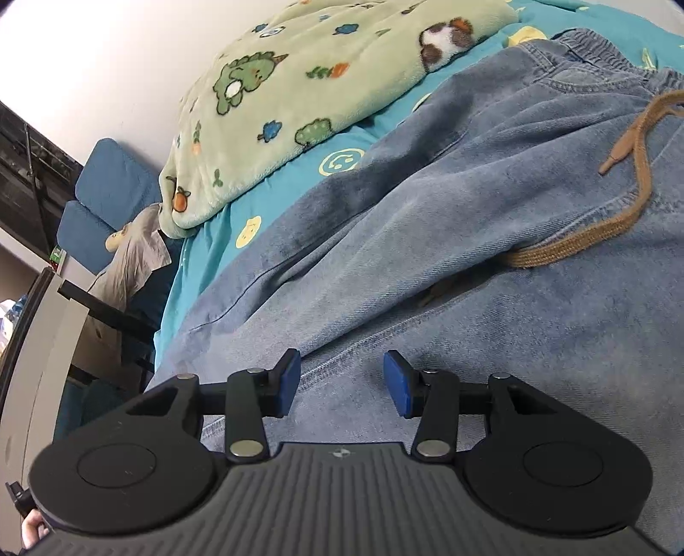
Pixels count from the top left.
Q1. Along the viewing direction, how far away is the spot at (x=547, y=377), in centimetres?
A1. 12.4

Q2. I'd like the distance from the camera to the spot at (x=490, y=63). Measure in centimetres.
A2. 22.6

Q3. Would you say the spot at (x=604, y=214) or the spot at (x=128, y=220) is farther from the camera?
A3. spot at (x=128, y=220)

